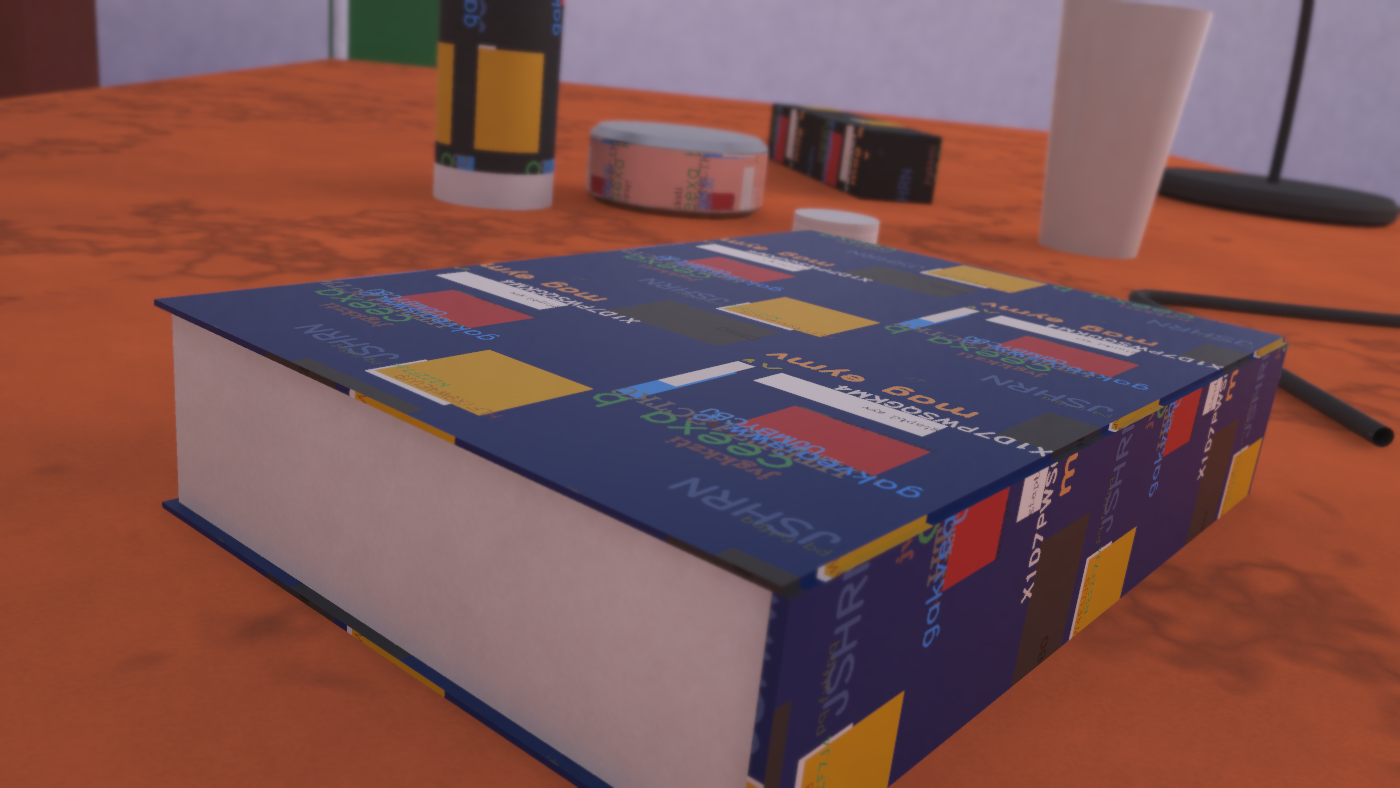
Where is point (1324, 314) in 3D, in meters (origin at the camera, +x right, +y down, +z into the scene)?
(0.237, -0.030, 0.438)

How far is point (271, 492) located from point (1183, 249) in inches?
21.07

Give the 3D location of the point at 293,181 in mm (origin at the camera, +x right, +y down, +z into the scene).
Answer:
(-179, -94, 509)

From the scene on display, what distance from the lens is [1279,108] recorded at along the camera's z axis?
4232 mm

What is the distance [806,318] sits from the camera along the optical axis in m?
0.21

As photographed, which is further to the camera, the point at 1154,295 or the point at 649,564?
the point at 1154,295

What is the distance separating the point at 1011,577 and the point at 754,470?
4.0 centimetres

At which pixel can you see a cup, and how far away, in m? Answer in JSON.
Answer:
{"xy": [1114, 120], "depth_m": 0.515}

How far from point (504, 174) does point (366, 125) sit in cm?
31.1

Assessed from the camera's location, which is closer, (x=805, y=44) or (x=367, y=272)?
(x=367, y=272)

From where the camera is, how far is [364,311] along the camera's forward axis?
0.591 ft

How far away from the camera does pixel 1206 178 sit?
2.705 ft

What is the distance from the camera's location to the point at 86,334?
0.878ft

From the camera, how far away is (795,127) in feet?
2.49

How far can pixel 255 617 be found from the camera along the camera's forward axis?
15.6cm

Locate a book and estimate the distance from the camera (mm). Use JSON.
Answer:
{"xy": [712, 487], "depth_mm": 125}

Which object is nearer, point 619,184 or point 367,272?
point 367,272

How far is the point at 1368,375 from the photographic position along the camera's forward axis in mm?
362

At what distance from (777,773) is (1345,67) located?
4.98 metres
